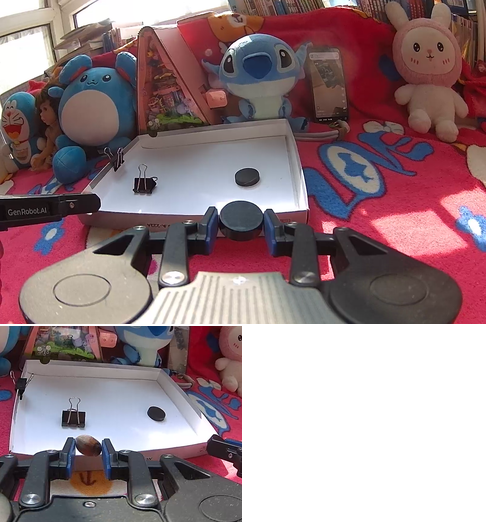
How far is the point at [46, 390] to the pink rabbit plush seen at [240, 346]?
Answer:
about 56.5cm
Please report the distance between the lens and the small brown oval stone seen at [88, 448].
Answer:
about 15.4cm
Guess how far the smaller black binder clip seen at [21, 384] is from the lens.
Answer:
about 25.7cm
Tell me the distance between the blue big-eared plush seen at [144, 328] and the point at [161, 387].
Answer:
about 13.7cm
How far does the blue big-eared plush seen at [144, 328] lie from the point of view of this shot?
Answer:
about 36.3cm
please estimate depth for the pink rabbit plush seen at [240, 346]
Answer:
about 48.8cm
